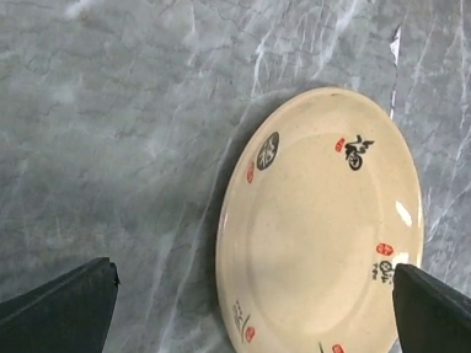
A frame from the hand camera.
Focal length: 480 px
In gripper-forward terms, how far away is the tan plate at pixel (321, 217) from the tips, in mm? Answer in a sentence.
Along the gripper's pointing direction, the tan plate at pixel (321, 217) lies ahead of the fingertips by 76 mm.

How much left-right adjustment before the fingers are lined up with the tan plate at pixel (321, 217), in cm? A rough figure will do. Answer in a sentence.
The horizontal offset in the image from the tool tip to the tan plate at pixel (321, 217) is 3 cm to the right.

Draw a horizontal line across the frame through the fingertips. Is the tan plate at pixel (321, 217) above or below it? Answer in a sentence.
In the frame, the tan plate at pixel (321, 217) is above the fingertips.

